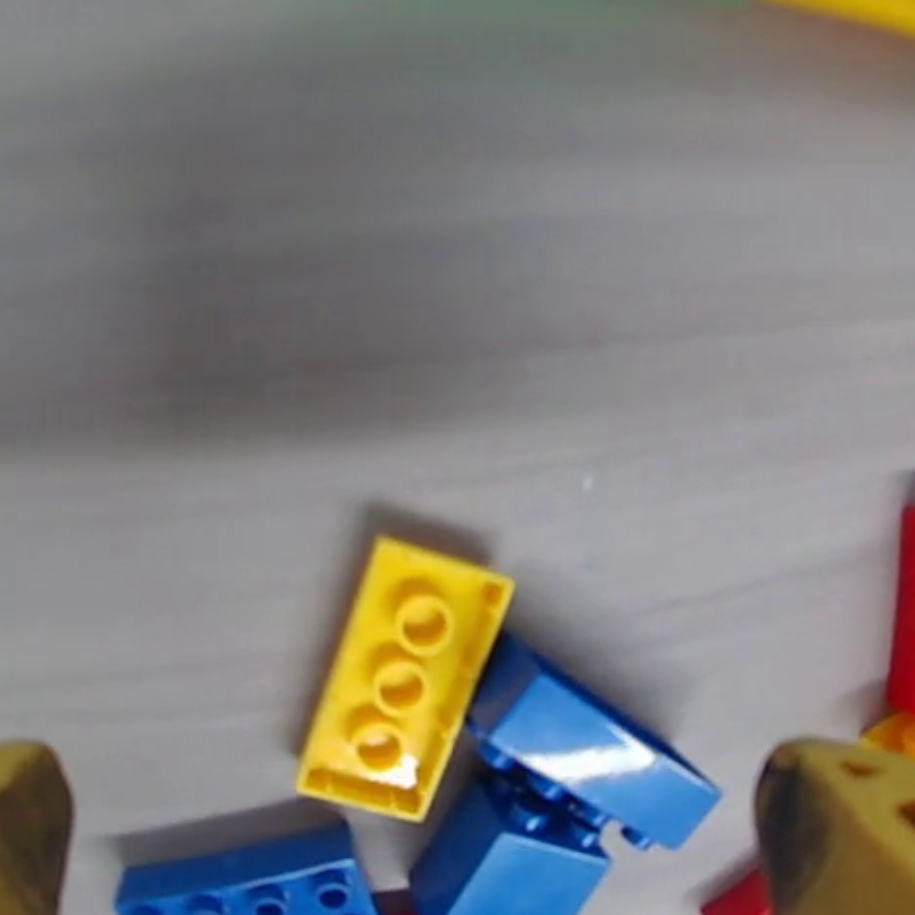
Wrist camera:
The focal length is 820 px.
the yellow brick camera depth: 18.1 centimetres.
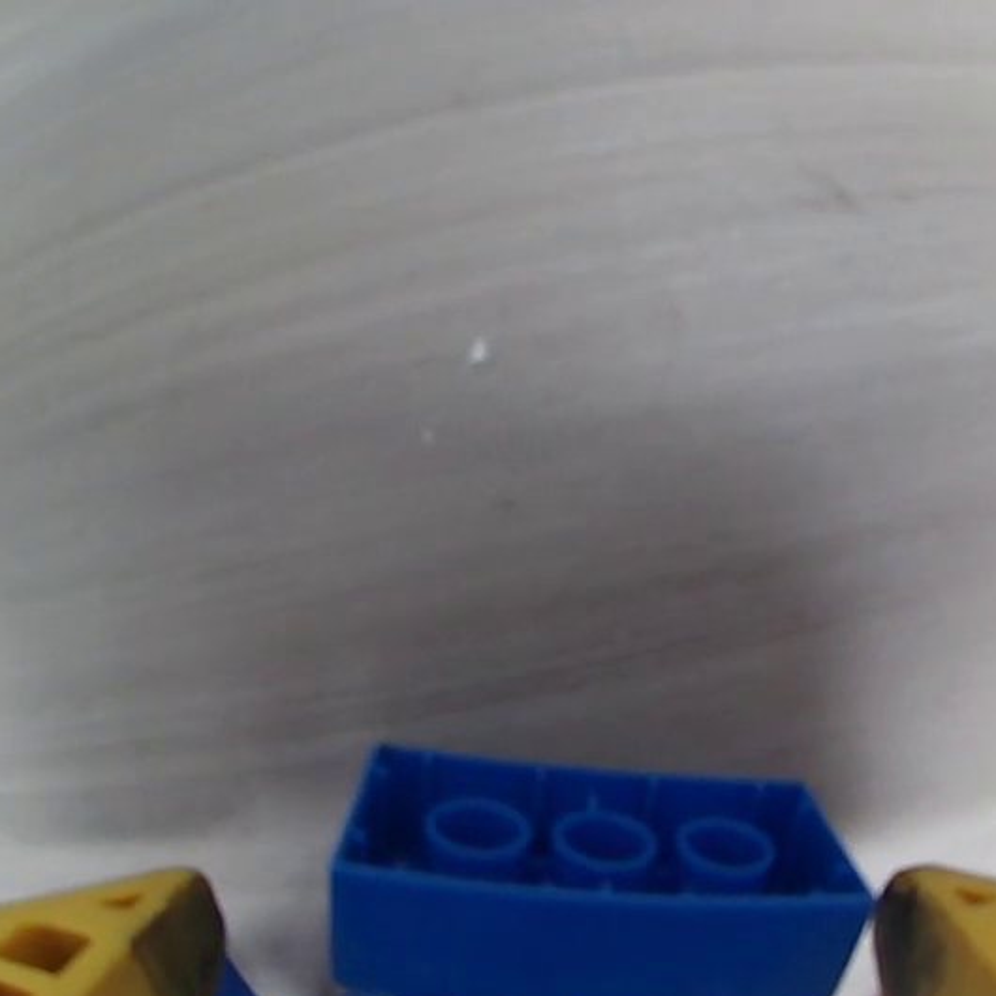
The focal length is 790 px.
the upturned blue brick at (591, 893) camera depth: 7.6 centimetres.
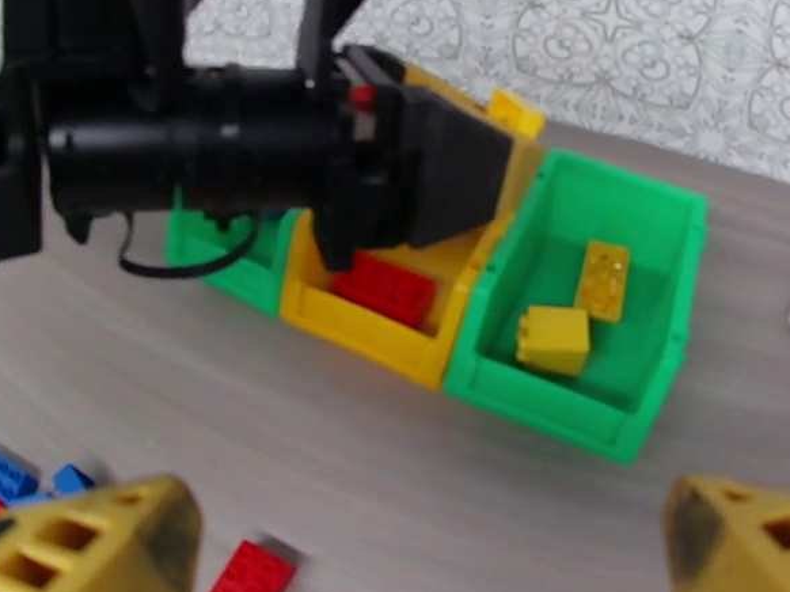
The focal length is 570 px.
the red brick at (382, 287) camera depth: 38.8 centimetres.
